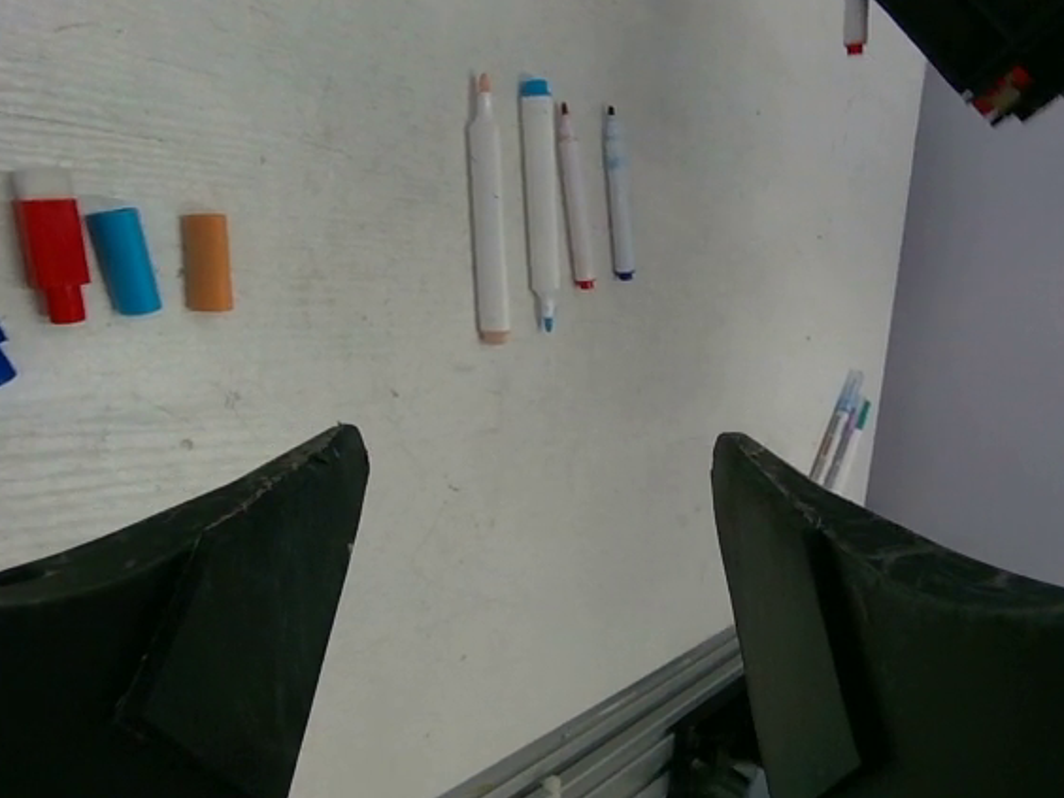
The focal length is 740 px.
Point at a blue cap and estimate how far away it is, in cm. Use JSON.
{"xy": [116, 232], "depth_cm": 20.8}
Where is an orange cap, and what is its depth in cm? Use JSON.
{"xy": [204, 229], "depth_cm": 22.7}
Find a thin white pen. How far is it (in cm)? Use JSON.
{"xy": [568, 144], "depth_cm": 34.3}
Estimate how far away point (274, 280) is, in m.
0.253
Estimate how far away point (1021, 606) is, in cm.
5.7
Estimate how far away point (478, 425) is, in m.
0.335
